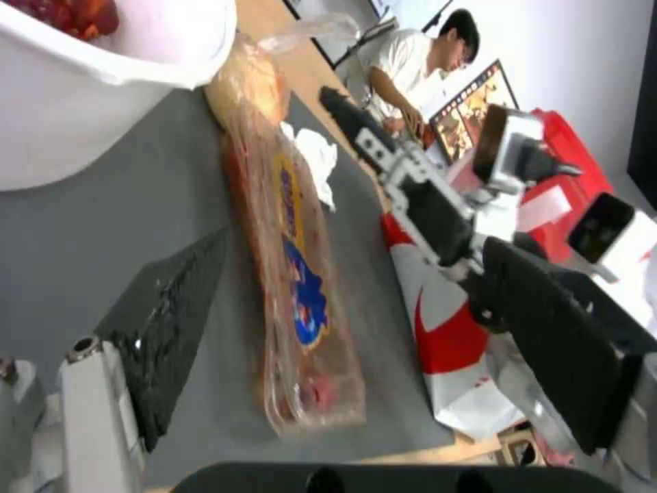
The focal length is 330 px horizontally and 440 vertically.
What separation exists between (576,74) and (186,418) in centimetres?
440.4

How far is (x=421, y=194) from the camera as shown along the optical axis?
229 mm

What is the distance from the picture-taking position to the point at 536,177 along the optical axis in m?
0.215

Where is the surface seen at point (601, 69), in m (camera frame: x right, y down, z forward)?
(2.786, -1.354, 3.351)

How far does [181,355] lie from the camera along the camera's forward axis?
0.094 m

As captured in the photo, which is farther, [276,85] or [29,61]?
[276,85]

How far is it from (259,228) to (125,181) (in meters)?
0.086

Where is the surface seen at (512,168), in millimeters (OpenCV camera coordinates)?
(121, -39, 216)

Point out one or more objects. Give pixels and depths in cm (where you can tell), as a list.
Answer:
- clear tray (295, 287)
- takeout bag (441, 335): 45.4 cm
- crumpled tissue (315, 155)

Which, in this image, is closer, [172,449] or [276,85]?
[172,449]

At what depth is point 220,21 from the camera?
17.6cm

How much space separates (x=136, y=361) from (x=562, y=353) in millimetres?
106

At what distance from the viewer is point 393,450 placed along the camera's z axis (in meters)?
0.319

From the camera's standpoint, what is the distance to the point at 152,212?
213 millimetres

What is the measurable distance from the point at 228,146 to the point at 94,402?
0.794ft

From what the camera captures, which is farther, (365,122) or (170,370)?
(365,122)

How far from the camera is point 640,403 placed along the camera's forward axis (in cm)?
6.8

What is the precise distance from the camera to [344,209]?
1.592ft
